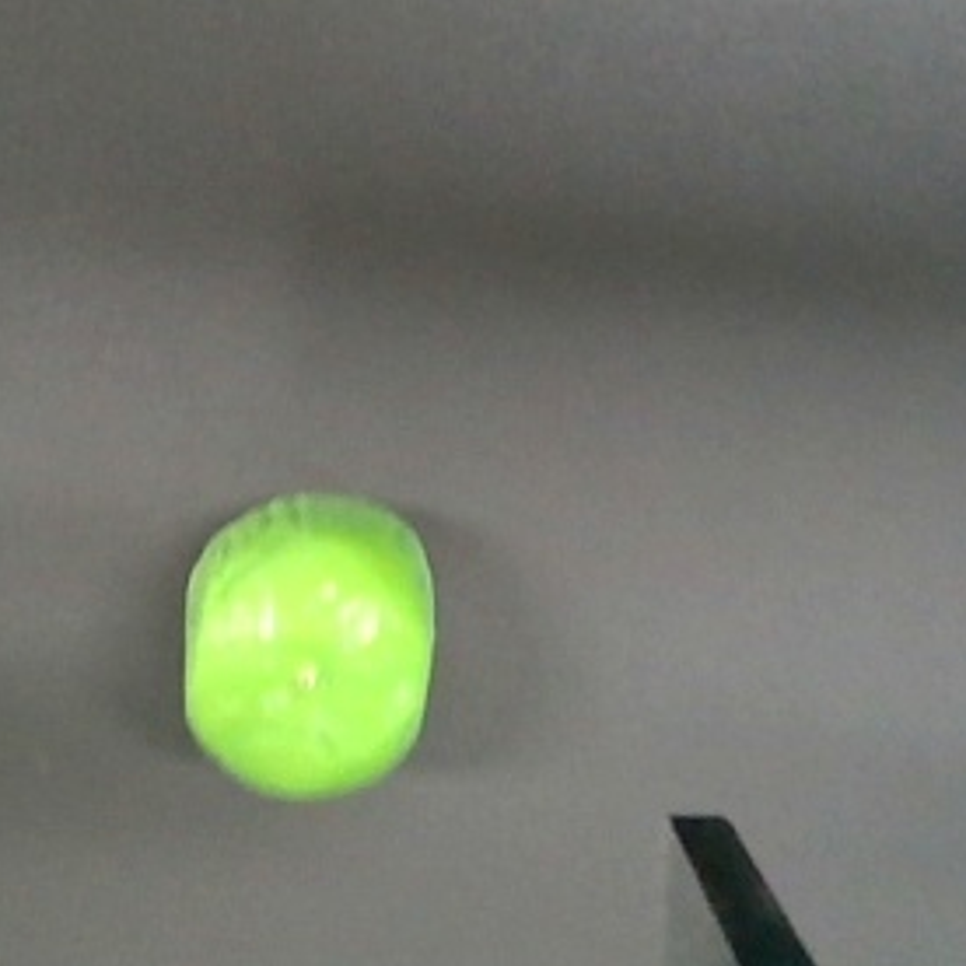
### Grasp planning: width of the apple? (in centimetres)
Approx. 6.2 centimetres.

